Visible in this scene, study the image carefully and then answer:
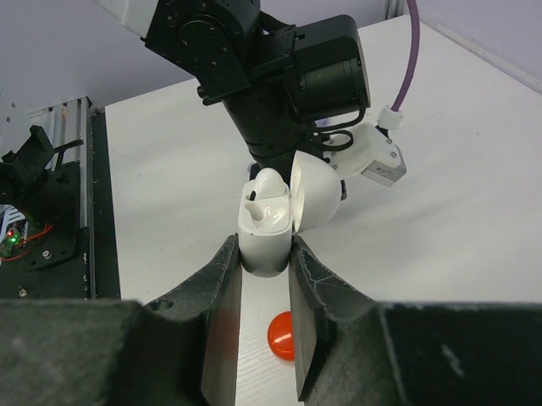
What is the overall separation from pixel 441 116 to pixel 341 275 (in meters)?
0.328

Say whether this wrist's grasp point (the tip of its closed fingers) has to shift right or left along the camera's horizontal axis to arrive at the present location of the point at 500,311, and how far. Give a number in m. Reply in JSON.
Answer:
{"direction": "right", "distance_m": 0.026}

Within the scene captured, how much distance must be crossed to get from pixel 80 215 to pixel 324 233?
0.354m

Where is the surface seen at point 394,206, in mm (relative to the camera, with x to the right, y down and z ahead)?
(162, 4, 433)

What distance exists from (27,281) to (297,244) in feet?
1.455

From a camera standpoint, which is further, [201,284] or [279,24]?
[279,24]

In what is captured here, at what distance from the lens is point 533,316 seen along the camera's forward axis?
33 mm

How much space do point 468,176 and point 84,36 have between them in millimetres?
697

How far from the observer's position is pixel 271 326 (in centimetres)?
33.8

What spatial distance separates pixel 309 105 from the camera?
263 mm

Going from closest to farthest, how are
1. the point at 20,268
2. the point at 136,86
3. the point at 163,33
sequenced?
the point at 163,33 → the point at 20,268 → the point at 136,86

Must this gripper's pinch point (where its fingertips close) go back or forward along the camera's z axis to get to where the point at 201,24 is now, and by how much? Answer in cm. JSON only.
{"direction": "forward", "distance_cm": 6.1}

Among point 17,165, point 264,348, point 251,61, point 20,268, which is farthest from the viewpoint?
point 20,268

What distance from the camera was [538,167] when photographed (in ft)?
1.458

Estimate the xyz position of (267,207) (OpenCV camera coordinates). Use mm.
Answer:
(-1, 1, 127)

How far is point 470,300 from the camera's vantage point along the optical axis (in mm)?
348

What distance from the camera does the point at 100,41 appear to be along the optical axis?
626 mm

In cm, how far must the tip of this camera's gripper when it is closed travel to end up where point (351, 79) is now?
15.6

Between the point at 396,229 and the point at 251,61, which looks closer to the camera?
the point at 251,61

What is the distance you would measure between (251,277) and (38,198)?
0.305 meters

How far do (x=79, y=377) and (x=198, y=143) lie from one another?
1.802 ft

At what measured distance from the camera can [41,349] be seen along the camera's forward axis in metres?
0.031

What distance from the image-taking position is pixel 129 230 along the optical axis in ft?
1.511

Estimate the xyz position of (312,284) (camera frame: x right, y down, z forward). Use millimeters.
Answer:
(11, 22, 89)

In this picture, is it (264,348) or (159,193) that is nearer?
(264,348)

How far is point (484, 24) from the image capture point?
1.939 feet

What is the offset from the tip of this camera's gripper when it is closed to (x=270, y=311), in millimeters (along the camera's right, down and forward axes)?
(1, 103, 217)
